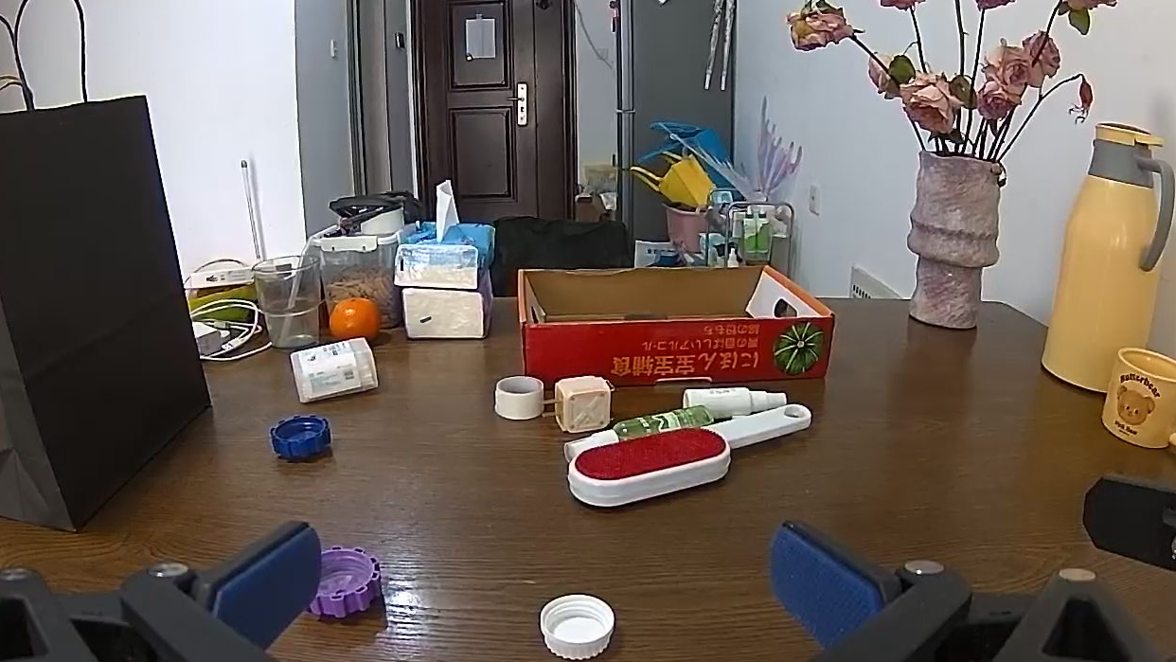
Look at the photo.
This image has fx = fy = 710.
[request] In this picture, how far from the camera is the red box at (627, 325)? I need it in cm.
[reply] Depth: 69.0 centimetres.
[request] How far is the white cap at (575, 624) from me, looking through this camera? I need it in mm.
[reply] Approximately 388 millimetres.
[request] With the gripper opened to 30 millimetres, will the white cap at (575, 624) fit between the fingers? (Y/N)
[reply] N.
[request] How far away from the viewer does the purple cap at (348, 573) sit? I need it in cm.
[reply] Roughly 42.2 centimetres from the viewpoint.
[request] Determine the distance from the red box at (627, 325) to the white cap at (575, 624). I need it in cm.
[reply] 35.9 centimetres
